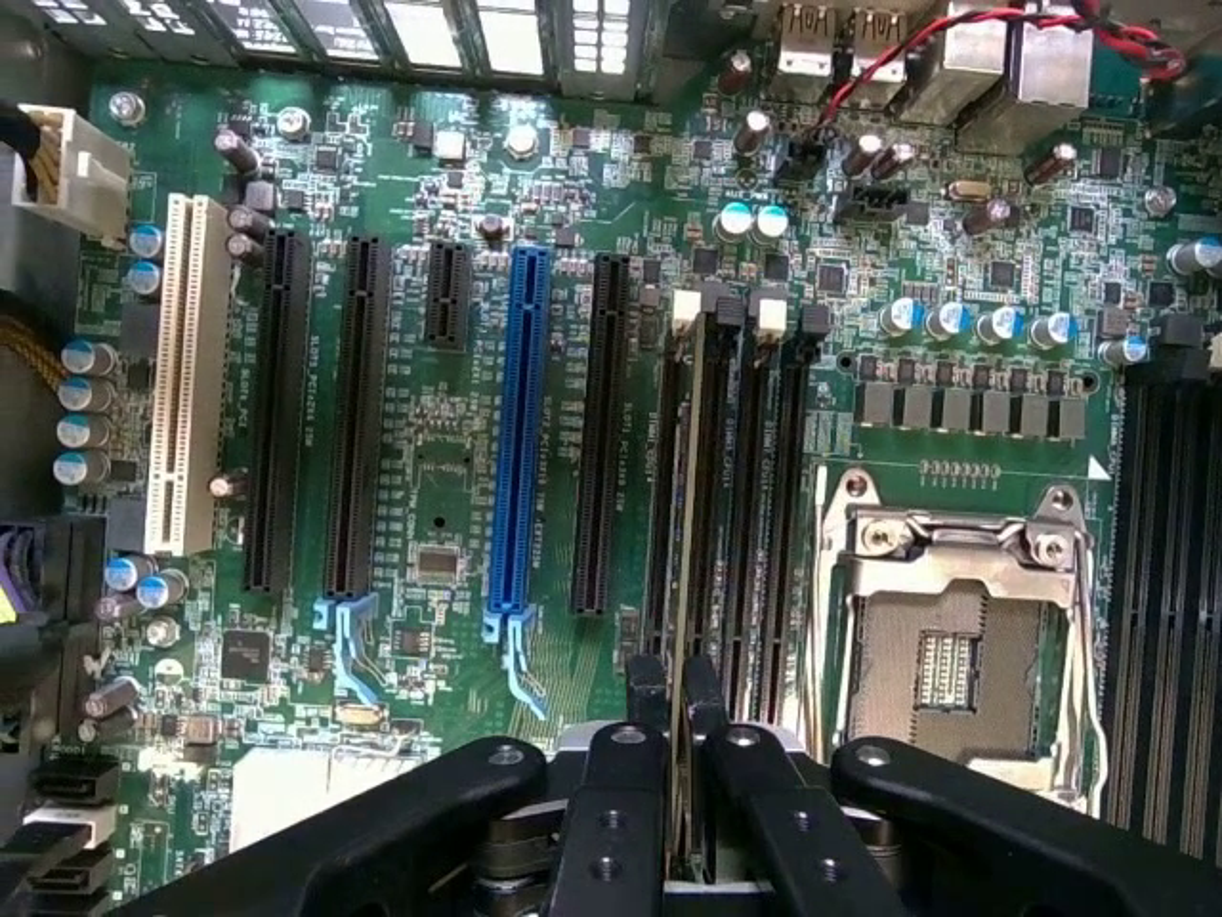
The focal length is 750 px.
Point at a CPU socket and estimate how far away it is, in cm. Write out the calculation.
Location: (955, 640)
Edges: (810, 627), (1092, 649)
Size in pixels = √((1092 - 810)² + (649 - 627)²) = 283 px
Real size ≈ 7.6 cm
Distance = focal length · real size / size in pixels = 750 · 7.6 / 283 = 20.1 cm
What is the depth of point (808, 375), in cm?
19.6
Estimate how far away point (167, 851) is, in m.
0.191
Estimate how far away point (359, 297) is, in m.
0.182
